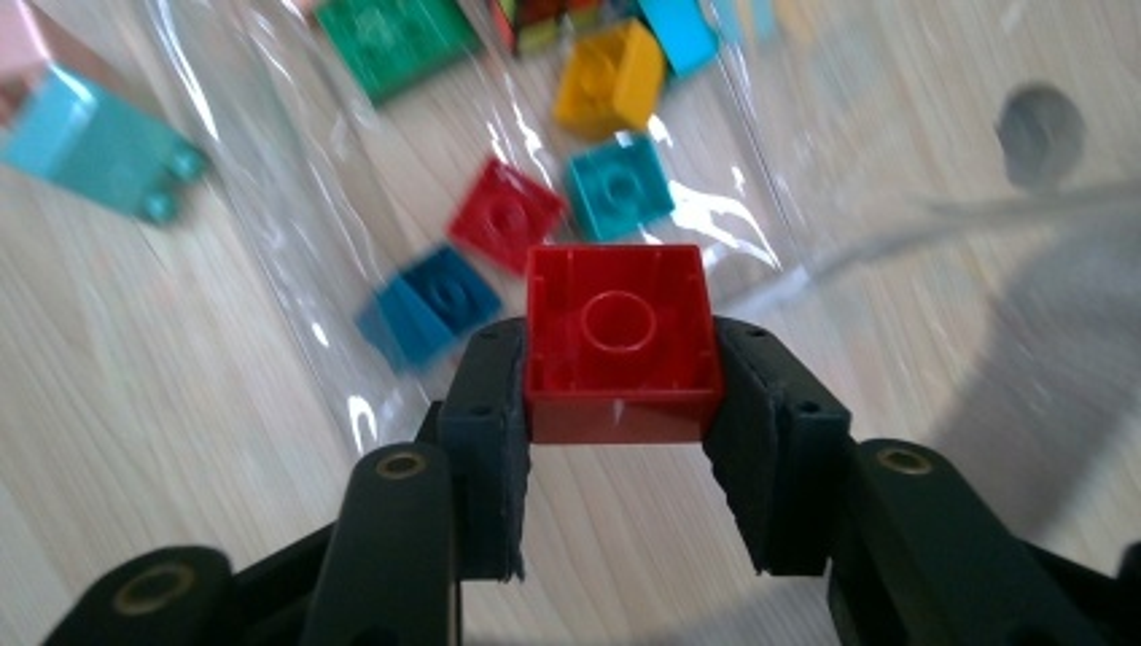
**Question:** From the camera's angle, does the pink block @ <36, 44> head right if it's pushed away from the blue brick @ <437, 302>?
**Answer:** no

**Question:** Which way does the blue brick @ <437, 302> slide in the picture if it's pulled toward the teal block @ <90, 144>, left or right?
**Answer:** left

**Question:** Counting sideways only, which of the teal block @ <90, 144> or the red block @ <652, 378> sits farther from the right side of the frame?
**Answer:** the teal block

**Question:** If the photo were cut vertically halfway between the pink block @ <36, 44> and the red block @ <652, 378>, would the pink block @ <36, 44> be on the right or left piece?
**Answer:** left

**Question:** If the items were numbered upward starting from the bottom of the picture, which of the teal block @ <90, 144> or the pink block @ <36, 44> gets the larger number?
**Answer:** the pink block

